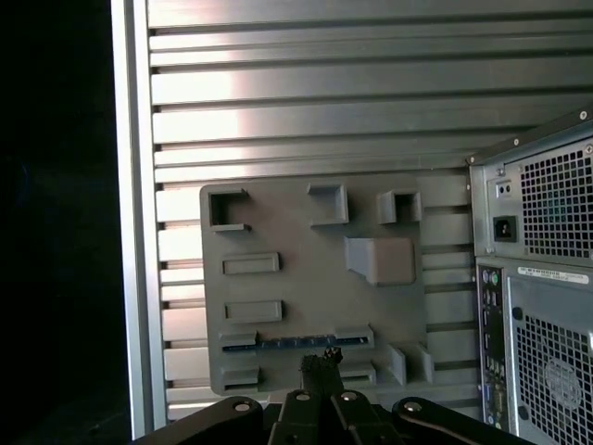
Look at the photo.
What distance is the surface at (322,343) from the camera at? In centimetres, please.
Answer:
35.1 cm.
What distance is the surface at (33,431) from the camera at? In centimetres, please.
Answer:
113.7 cm.
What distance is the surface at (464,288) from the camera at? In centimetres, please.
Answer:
37.5 cm.
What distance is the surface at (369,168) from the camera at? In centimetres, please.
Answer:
37.5 cm.
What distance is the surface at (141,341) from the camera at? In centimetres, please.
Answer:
36.6 cm.
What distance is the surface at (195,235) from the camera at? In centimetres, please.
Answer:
37.0 cm.
